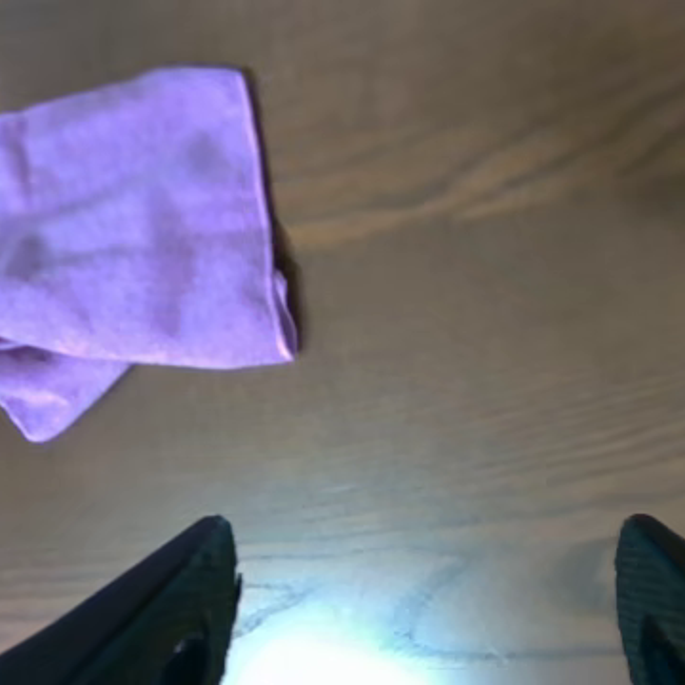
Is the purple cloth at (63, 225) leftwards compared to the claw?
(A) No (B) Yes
(B) Yes
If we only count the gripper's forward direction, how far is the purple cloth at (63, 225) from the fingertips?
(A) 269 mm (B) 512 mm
(A) 269 mm
